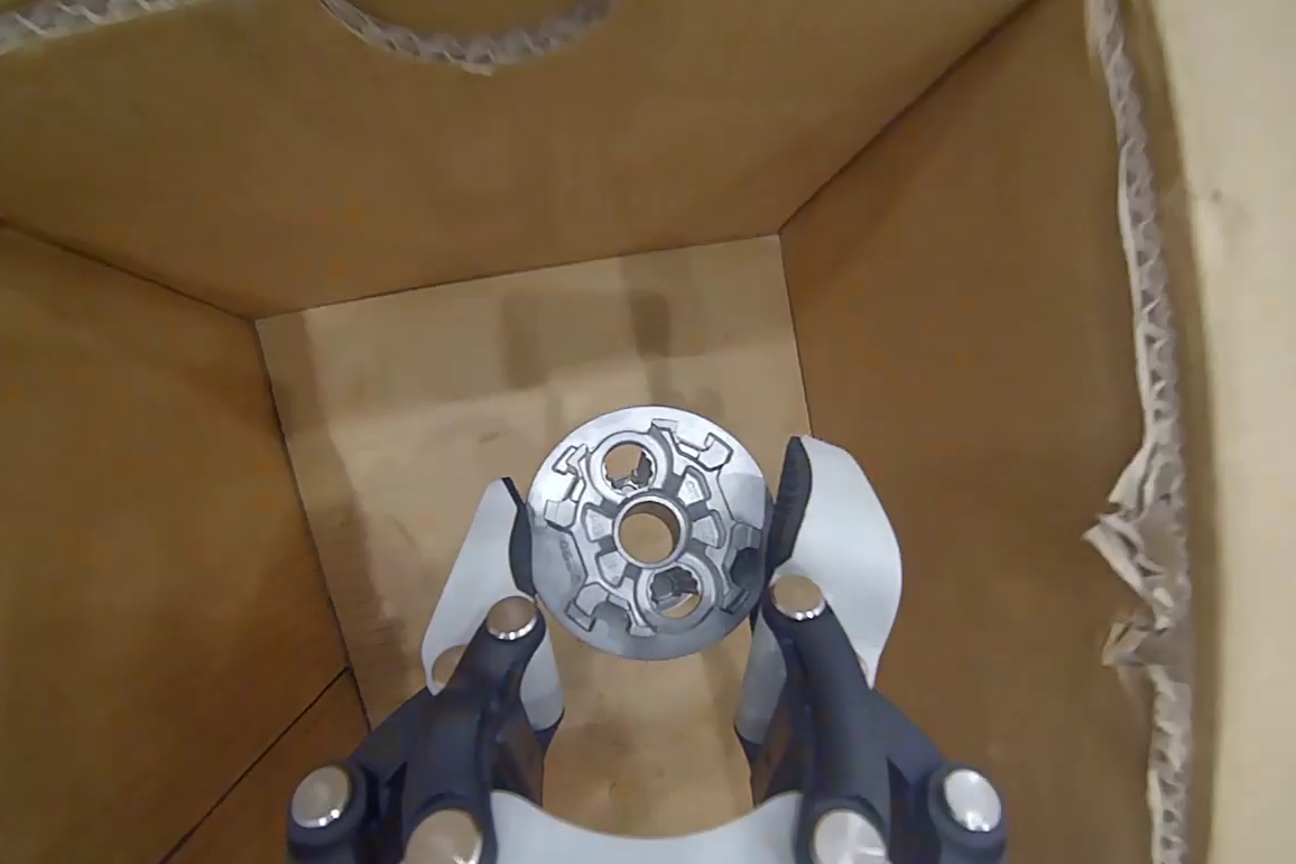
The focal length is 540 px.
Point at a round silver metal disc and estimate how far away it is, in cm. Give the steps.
Pixel: (649, 508)
Edge pixels: (648, 407), (648, 659)
Span in the image = 659 − 407 = 252 px
Real span ≈ 5.3 cm
Depth = focal length × real span / span in the image = 540 × 5.3 / 252 = 11.4 cm
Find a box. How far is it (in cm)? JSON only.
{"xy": [355, 184], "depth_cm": 12.7}
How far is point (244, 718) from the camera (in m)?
0.152
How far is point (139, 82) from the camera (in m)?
0.079
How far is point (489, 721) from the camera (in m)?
0.074
